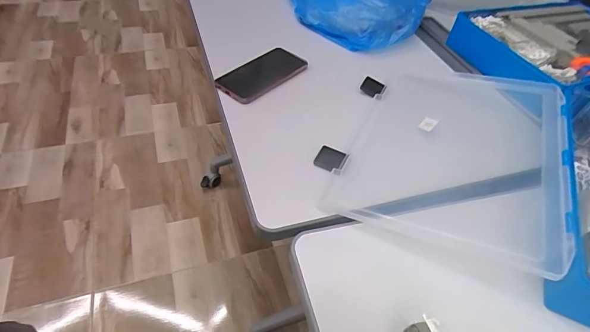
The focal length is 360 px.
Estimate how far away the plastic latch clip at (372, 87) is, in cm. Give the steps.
Endpoints: (362, 82), (383, 94)
True size: about 4.0 cm
Apparent size = sqrt((383 - 362)^2 + (94 - 82)^2) = 24 px
Distance = focal length * true size / apparent size = 360 * 4.0 / 24 = 60.0 cm
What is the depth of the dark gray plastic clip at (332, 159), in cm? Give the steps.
Endpoints: (316, 154), (344, 166)
True size: about 4.2 cm
Apparent size = sqrt((344 - 316)^2 + (166 - 154)^2) = 30 px
Distance = focal length * true size / apparent size = 360 * 4.2 / 30 = 50.4 cm
